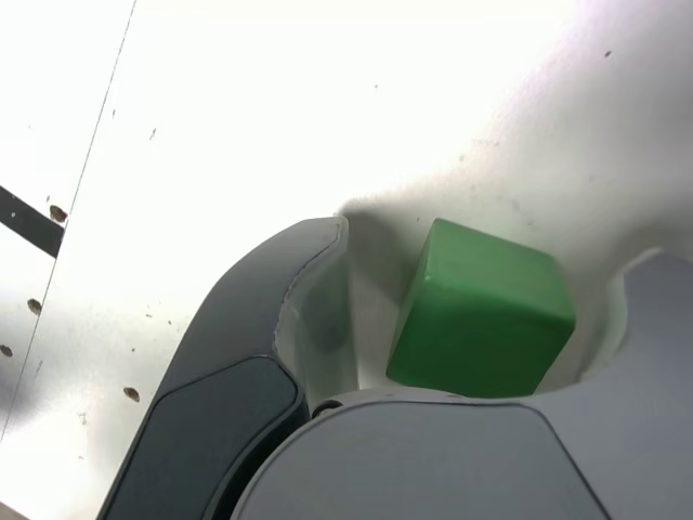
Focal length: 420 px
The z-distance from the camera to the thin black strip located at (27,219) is 7.5in.
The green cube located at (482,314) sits 4.3in from the camera.
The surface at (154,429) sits 2.6in from the camera.
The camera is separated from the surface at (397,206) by 5.6in.
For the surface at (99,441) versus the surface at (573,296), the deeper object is the surface at (99,441).
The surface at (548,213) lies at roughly 5.2in from the camera.
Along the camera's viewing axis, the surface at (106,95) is 6.0in out.
